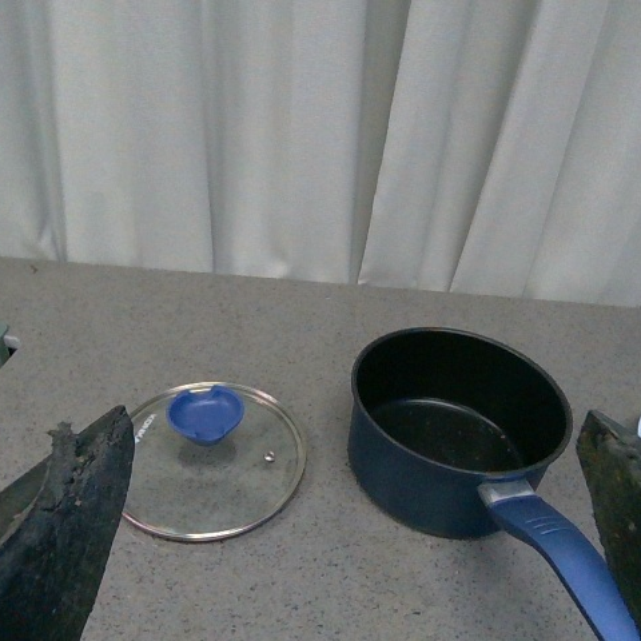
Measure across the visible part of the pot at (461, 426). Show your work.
True span ≈ 13.5 cm
Edges: (474, 537), (560, 390)
Span in pixels = √((560 − 474)² + (537 − 390)²) = 170 px
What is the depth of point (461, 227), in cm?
68.3
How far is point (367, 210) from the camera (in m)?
0.670
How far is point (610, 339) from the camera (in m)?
0.655
